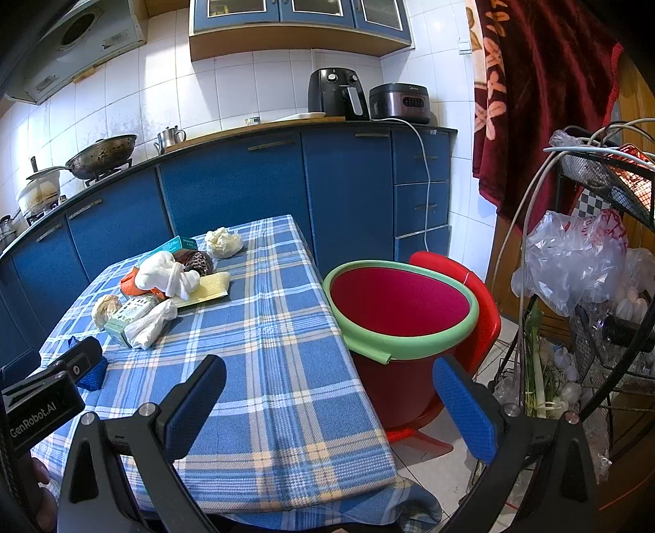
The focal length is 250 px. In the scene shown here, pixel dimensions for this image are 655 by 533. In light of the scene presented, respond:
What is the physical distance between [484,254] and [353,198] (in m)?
0.735

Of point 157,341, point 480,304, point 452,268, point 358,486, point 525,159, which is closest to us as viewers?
point 358,486

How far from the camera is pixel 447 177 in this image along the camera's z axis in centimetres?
107.1

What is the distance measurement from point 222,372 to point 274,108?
4.402 ft

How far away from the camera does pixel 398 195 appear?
994 millimetres

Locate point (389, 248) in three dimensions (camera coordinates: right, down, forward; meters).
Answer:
(0.275, -0.162, 1.100)

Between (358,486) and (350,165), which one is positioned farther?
(350,165)

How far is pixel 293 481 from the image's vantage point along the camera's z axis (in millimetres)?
122

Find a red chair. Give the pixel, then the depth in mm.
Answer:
(471,287), 393 mm

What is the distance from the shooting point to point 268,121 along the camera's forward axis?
1.058 meters

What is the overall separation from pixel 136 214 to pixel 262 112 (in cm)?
82.5

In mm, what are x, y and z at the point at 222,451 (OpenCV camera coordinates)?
(-76, 120, 139)

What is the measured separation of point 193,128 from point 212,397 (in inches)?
50.93

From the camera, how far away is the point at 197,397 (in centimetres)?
7.8

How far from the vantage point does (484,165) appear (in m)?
0.620

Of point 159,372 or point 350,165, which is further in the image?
point 350,165

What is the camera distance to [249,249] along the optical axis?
43.3 centimetres

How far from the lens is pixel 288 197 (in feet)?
2.627
